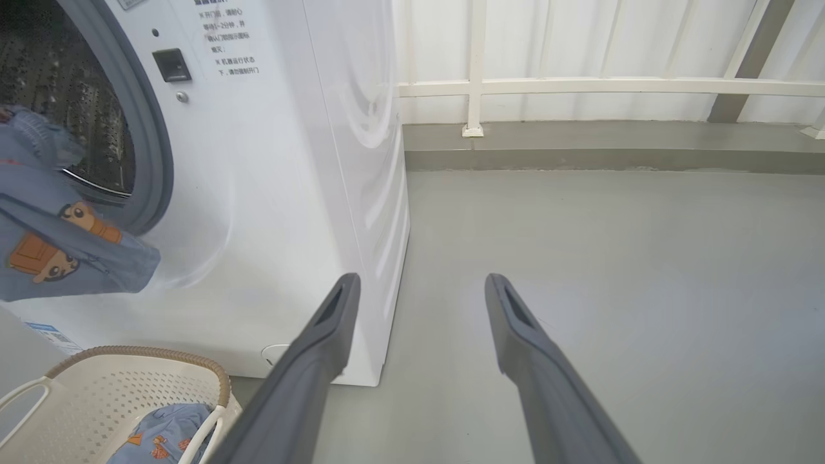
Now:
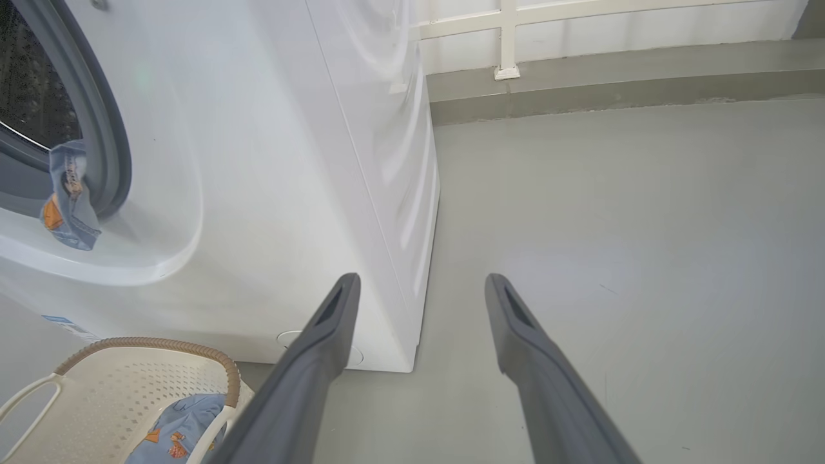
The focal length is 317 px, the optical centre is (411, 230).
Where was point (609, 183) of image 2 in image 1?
[551, 232]
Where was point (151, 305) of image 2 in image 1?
[150, 316]
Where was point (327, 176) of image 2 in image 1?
[330, 222]
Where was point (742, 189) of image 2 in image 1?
[656, 244]
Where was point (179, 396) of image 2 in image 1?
[157, 405]
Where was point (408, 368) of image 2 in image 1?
[375, 384]
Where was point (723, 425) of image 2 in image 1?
[626, 432]
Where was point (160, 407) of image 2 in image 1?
[136, 416]
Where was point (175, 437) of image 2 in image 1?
[157, 440]
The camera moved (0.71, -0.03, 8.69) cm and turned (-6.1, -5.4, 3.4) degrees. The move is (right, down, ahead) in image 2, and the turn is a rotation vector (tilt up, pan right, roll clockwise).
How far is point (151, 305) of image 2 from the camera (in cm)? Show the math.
In image 1: (150, 316)
Lens distortion: too large to triangulate
Depth: about 36.0 cm
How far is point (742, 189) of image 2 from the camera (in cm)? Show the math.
In image 1: (656, 244)
Lens distortion: too large to triangulate
Depth: about 53.4 cm
